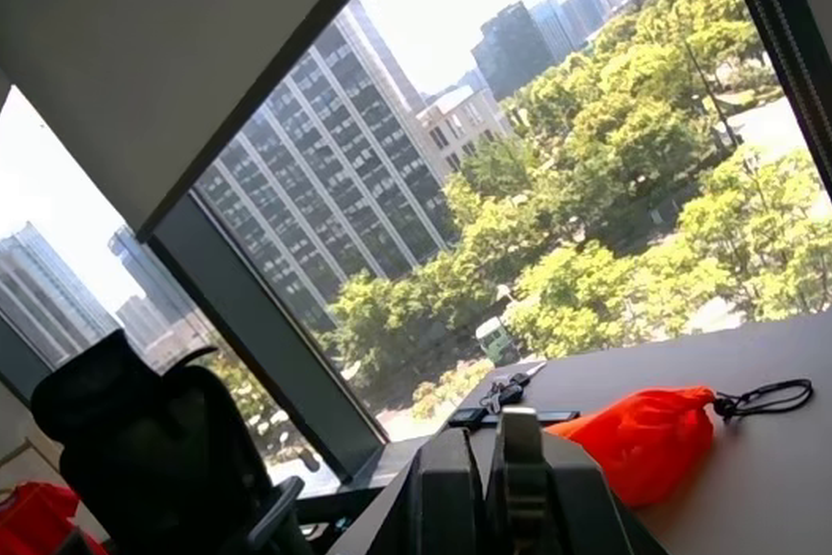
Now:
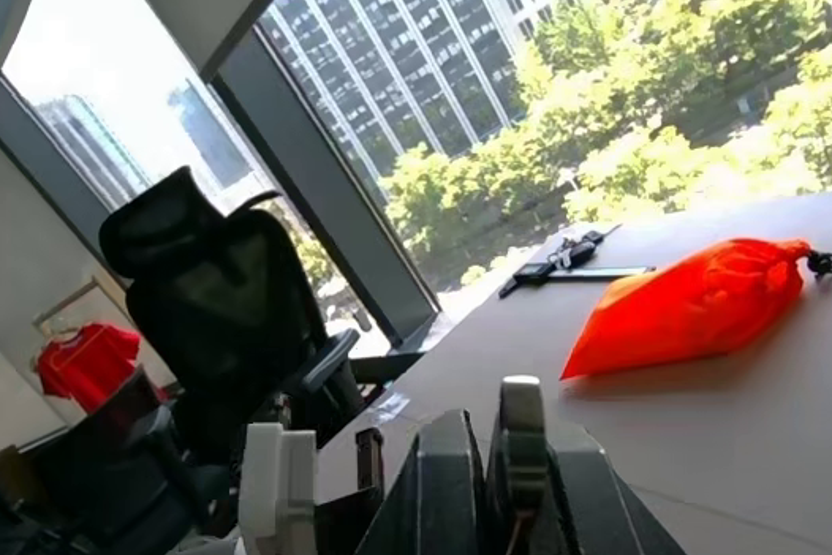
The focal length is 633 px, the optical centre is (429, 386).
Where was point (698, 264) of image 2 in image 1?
[613, 418]
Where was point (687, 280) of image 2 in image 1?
[606, 432]
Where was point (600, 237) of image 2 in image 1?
[526, 380]
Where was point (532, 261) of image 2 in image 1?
[466, 405]
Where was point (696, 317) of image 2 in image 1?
[617, 471]
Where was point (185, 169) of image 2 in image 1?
[119, 332]
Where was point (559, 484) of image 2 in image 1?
on the gripper
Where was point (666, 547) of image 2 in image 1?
on the gripper
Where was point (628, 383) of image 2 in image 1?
hidden
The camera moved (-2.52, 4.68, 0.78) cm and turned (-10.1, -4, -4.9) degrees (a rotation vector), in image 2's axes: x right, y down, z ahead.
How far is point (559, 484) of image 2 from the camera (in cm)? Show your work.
Same point in image 1: it moves with the camera, so can't triangulate
Depth by eye ≈ 7.5 cm
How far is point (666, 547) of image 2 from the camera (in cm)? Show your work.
Same point in image 1: it moves with the camera, so can't triangulate
Depth by eye ≈ 6.8 cm
